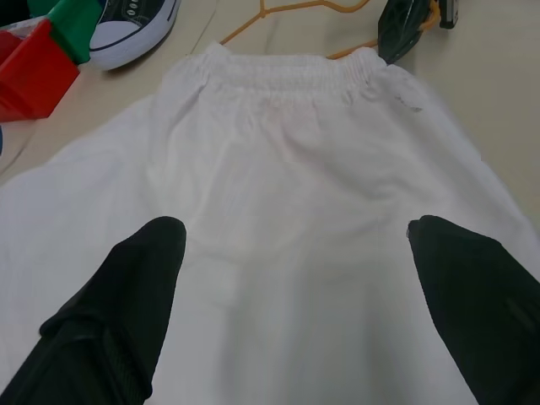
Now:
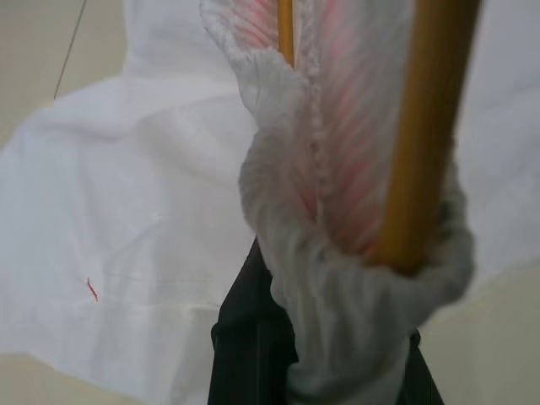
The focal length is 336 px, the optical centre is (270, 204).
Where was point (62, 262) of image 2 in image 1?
hidden
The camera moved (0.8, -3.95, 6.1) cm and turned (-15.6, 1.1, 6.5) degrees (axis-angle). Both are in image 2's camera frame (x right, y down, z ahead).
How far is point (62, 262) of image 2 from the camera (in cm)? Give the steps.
In image 1: hidden, so can't triangulate
Estimated depth: about 17.2 cm
